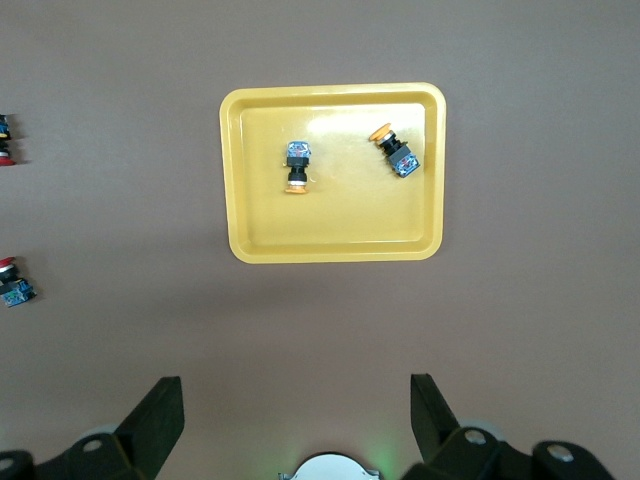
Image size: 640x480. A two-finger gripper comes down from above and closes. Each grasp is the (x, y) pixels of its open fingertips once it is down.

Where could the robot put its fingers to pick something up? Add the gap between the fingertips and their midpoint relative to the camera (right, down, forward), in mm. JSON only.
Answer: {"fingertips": [[380, 162], [408, 139]], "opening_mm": 54, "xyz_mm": [110, -138, 589]}

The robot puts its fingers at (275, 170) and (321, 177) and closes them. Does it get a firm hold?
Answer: Yes

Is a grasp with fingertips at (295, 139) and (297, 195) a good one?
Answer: Yes

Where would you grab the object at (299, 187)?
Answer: [[282, 166], [314, 169]]

